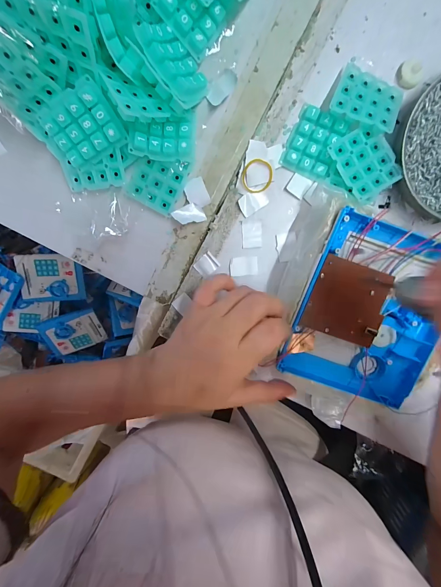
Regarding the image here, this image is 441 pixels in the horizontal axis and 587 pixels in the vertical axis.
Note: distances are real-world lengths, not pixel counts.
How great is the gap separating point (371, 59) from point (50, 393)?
43.1 centimetres

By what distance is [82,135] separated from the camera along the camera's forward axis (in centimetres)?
21.7

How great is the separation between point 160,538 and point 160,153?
0.285 metres

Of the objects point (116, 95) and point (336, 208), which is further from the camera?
point (336, 208)

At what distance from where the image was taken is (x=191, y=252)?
0.871 feet

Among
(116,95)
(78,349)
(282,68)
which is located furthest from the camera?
(78,349)

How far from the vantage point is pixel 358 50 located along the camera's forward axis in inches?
9.32

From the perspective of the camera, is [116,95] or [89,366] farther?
[89,366]

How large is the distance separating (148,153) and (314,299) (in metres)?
0.204

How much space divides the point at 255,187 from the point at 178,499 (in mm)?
271

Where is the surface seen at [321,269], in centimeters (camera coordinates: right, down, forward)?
(9.3, -2.3, 23.8)

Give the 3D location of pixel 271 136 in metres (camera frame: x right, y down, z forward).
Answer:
(0.050, -0.154, 0.253)

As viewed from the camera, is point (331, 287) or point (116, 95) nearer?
point (116, 95)

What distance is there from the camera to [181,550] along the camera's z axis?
0.154 meters

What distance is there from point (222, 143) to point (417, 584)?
373 mm

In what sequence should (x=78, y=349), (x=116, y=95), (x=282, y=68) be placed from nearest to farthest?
1. (x=116, y=95)
2. (x=282, y=68)
3. (x=78, y=349)

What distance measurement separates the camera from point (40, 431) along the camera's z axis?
24.2 centimetres

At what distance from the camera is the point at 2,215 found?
10.40 inches

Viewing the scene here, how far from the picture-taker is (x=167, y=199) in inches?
9.90

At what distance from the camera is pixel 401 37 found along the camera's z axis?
235 millimetres

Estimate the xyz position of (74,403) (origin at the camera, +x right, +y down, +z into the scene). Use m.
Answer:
(-0.139, 0.105, 0.246)

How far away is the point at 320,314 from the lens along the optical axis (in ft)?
0.818

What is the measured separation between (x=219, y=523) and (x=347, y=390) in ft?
0.573
